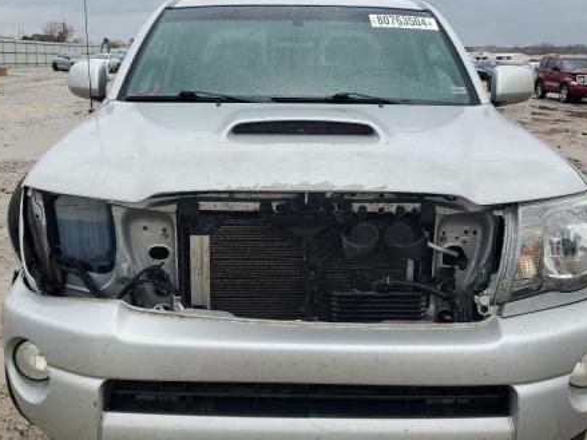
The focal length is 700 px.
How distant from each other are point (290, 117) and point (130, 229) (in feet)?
2.60

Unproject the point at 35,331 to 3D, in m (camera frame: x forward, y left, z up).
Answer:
(1.96, 0.73, -0.31)

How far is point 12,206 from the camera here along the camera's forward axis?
2311 mm

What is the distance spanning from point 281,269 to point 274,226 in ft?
0.45

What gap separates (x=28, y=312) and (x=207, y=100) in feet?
4.49

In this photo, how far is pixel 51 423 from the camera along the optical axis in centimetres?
199

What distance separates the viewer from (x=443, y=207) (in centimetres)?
213

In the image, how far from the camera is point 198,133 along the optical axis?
7.97ft

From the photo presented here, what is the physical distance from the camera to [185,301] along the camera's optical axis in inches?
85.1

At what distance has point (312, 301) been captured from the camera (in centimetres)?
215

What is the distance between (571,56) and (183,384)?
88.6ft

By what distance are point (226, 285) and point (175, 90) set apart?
1336 mm

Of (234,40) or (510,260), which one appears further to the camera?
(234,40)

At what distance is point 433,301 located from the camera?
218 centimetres

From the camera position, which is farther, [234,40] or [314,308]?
[234,40]

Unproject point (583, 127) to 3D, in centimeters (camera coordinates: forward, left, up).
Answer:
(1624, -663, 210)

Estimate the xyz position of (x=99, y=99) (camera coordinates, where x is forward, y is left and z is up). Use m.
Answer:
(3.76, 1.04, 0.64)

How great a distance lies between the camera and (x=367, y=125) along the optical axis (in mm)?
2506

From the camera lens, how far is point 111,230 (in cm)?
214

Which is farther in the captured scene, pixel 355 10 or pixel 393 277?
pixel 355 10

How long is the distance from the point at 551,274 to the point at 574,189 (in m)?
0.28
